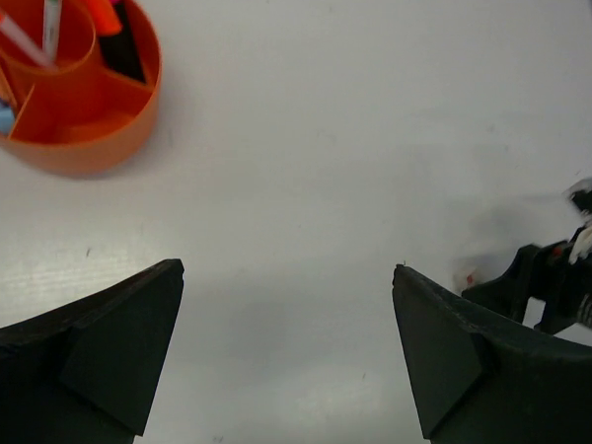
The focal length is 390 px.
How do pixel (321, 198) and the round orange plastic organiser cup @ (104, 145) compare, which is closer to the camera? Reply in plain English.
Of the two, pixel (321, 198) and the round orange plastic organiser cup @ (104, 145), the one nearest the camera is the round orange plastic organiser cup @ (104, 145).

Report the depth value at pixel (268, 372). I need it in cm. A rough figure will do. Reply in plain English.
The distance between the lens and pixel (268, 372) is 39 centimeters.

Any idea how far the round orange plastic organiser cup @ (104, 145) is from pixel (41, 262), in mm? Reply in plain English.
In the real scene, the round orange plastic organiser cup @ (104, 145) and pixel (41, 262) are separated by 128 millimeters, point to point.

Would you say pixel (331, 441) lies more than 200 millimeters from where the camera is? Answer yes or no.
Yes.

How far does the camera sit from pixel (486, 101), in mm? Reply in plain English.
The range from the camera to pixel (486, 101) is 555 millimeters.

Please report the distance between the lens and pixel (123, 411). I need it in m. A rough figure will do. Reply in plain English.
Pixel (123, 411) has a depth from the camera of 0.10 meters.

